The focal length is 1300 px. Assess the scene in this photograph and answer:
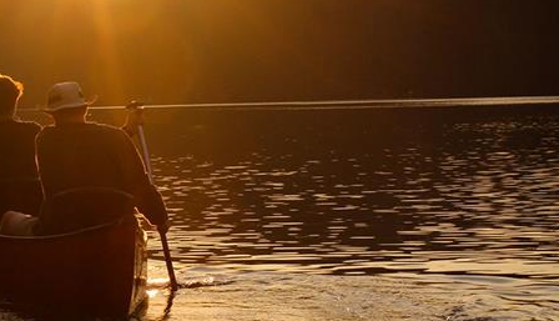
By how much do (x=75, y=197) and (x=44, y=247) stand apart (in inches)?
20.2

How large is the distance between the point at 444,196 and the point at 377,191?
164cm

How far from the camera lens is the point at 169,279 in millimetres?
12773

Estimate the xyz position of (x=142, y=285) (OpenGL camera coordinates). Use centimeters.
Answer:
(-122, -111, -1152)

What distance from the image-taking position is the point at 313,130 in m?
51.8

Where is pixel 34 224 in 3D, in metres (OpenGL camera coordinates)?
(-2.21, -0.57, -11.62)

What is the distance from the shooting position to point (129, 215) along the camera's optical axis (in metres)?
10.7

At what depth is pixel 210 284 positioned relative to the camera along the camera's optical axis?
12.6 m

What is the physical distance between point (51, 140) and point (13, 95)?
2.57 m

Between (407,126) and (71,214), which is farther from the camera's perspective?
(407,126)

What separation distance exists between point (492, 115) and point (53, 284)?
5316cm

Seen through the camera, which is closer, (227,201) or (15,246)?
(15,246)

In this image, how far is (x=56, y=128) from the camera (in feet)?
35.3

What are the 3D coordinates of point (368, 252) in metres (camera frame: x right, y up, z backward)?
(1.05, -1.09, -15.40)

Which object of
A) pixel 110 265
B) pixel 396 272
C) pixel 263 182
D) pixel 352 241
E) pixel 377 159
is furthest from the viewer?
pixel 377 159

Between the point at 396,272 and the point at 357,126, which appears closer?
the point at 396,272

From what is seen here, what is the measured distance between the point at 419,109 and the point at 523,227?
5777 cm

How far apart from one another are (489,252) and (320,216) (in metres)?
5.18

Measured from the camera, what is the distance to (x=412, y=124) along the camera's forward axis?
55.9 meters

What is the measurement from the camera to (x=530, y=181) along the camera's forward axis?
87.8 feet

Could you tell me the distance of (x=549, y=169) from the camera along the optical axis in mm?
30015

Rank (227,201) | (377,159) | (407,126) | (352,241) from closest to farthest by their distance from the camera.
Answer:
(352,241)
(227,201)
(377,159)
(407,126)

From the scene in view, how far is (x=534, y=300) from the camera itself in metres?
11.4
